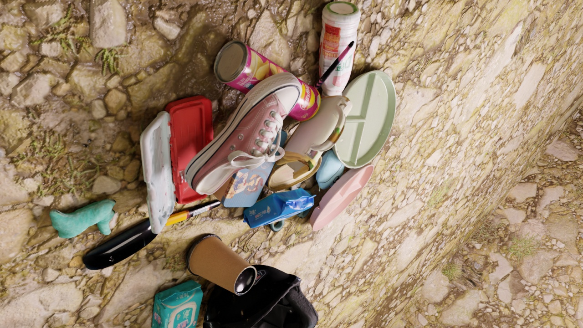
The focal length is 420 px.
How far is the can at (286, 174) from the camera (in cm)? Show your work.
Edge pixels: (267, 182), (318, 168)
Actual span parallel to the image plane ≈ 11.4 cm
Apparent span = √((318 - 267)² + (182 - 168)²) = 53 px
Depth = focal length × actual span / apparent span = 420 × 11.4 / 53 = 90.3 cm
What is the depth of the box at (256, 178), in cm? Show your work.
Edge pixels: (219, 201), (287, 133)
Actual span parallel to the image plane ≈ 17.8 cm
Apparent span = √((287 - 219)² + (201 - 133)²) = 96 px
Depth = focal length × actual span / apparent span = 420 × 17.8 / 96 = 77.9 cm
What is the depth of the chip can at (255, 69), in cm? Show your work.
Edge pixels: (217, 55), (319, 106)
Actual span parallel to the image plane ≈ 19.5 cm
Apparent span = √((319 - 217)² + (106 - 55)²) = 114 px
Depth = focal length × actual span / apparent span = 420 × 19.5 / 114 = 71.8 cm
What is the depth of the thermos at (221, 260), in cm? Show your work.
Edge pixels: (189, 247), (256, 278)
Actual span parallel to the image plane ≈ 14.9 cm
Apparent span = √((256 - 189)² + (278 - 247)²) = 74 px
Depth = focal length × actual span / apparent span = 420 × 14.9 / 74 = 84.6 cm
